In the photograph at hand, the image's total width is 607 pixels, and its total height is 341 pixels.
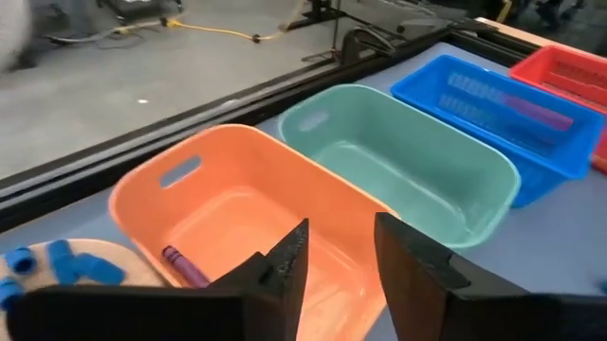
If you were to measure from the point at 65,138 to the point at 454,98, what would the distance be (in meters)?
1.842

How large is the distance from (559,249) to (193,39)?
2.677 metres

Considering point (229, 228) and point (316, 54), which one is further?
point (316, 54)

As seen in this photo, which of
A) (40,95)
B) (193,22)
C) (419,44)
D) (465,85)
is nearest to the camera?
(465,85)

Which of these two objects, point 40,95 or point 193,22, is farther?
point 193,22

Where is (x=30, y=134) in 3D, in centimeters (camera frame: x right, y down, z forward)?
(-140.4, -19.9, 154.9)

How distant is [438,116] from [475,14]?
2008 millimetres

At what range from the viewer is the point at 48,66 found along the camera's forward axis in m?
2.025

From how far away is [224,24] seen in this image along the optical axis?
2635 millimetres

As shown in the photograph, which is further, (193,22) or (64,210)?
(193,22)

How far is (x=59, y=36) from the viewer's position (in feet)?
7.279

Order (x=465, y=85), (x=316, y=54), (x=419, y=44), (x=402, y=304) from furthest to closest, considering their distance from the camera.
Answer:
(x=316, y=54) > (x=419, y=44) > (x=465, y=85) > (x=402, y=304)

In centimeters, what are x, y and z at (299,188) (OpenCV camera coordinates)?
(-0.5, 1.0, 21.2)

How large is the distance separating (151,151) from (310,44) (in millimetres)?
2377

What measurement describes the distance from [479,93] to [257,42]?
7.824 ft

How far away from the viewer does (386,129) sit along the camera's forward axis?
10.51 inches

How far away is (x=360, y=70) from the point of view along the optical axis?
1.270ft

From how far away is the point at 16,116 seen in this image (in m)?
1.647

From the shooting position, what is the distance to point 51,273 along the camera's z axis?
0.525ft

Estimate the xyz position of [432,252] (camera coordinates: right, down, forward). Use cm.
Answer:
(3.0, 1.9, 7.4)

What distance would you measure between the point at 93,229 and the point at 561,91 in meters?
0.497

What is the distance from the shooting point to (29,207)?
0.727 feet

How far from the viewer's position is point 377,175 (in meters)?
0.270
